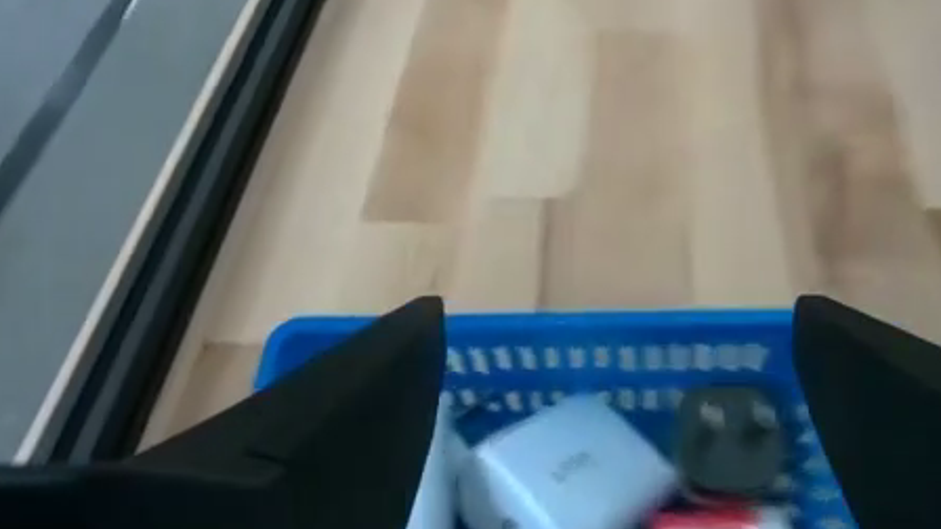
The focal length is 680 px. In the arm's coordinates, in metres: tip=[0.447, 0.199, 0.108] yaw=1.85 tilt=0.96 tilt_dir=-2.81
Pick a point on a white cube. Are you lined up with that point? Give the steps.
White cube: at (555, 473)
Where the gripper would land if lowered straight down: (629, 451)
Offset right in the picture ≈ -0.018 m
Offset up in the picture ≈ -0.006 m
Picture right, in the arm's axes = (cos(yaw), sin(yaw)) = (cos(1.85), sin(1.85)) = (-0.276, 0.961)
Picture up, in the arm's axes = (-sin(yaw), cos(yaw)) = (-0.961, -0.276)
Move = offset right × picture right + offset up × picture up = -0.018 × (-0.276, 0.961) + (-0.006) × (-0.961, -0.276) = (0.011, -0.016) m
Target = tip + move = (0.447, 0.199) + (0.011, -0.016) = (0.458, 0.183) m
Length of the move = √(0.011² + (-0.016)²) = 0.019 m
Lined up (within 0.02 m)? 0.019 < 0.02, so yes
